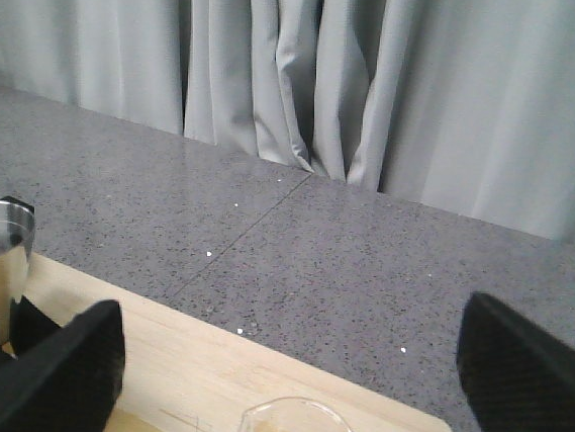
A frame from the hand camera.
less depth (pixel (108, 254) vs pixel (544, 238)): pixel (108, 254)
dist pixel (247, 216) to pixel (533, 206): 31.0 cm
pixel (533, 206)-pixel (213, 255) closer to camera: pixel (213, 255)
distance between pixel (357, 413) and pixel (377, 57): 39.4 cm
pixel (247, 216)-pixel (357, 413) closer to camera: pixel (357, 413)
